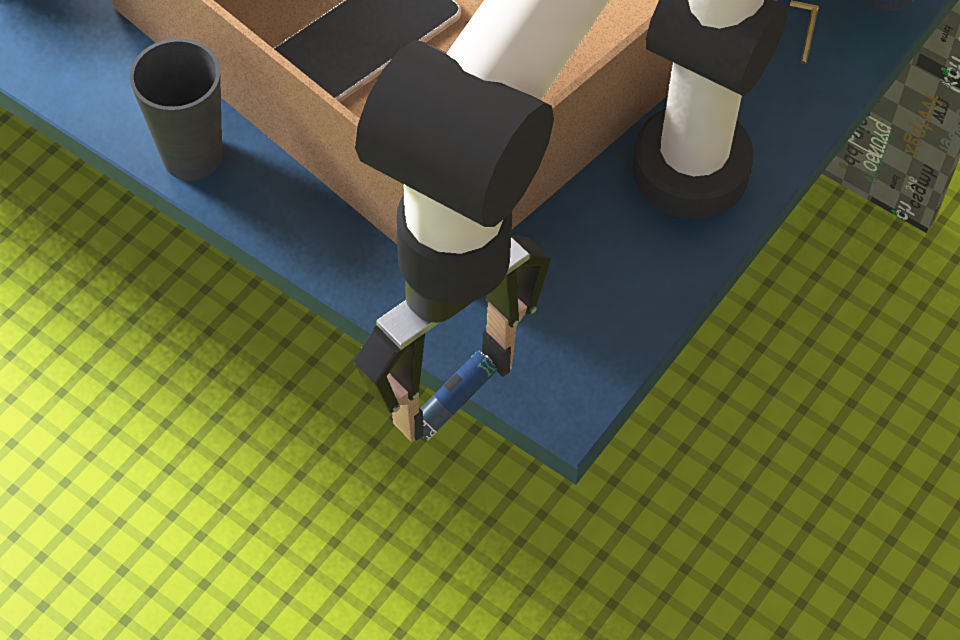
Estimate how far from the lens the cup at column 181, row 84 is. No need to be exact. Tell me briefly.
1.5 m or so.
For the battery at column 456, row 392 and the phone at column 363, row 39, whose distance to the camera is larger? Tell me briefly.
The phone is the more distant one.
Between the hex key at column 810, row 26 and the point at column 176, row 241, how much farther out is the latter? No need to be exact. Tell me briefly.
0.6 m.
